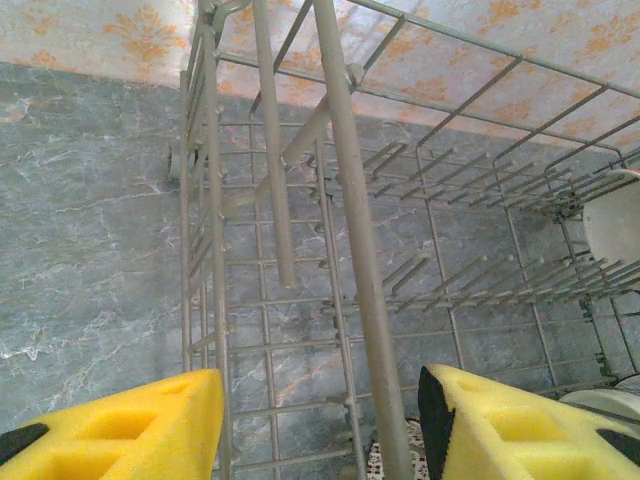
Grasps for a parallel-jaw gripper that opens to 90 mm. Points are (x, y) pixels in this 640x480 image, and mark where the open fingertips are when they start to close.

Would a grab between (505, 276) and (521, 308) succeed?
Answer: Yes

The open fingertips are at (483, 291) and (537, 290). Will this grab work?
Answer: No

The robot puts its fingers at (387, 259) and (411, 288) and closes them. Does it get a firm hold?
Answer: Yes

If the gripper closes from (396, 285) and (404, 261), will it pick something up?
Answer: No

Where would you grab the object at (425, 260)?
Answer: [[394, 254], [415, 284]]

